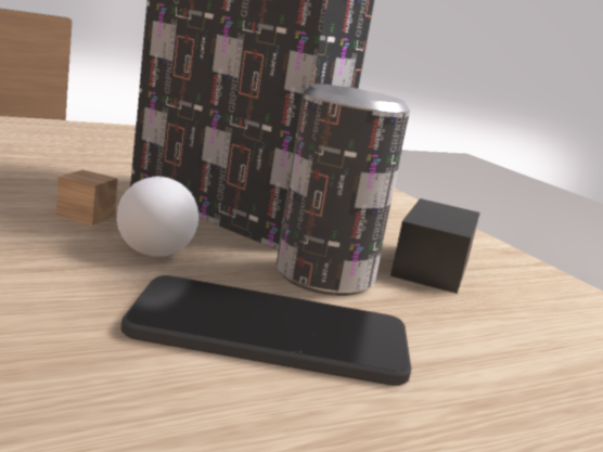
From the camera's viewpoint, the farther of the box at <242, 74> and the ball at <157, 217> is the box.
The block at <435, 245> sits 0.47 m from the camera.
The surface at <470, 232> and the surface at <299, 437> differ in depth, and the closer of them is the surface at <299, 437>.
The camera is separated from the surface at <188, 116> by 0.53 m.
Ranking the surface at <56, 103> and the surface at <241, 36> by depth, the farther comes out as the surface at <56, 103>.
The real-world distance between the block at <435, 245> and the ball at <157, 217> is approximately 0.18 m.
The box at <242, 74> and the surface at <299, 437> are 0.29 m apart.
